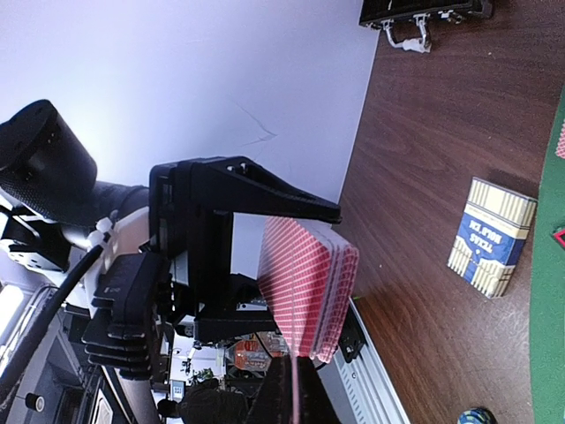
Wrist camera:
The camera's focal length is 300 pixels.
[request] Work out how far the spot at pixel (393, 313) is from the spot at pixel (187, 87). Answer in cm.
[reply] 51.0 centimetres
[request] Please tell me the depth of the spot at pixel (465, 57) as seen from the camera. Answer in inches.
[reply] 10.4 inches
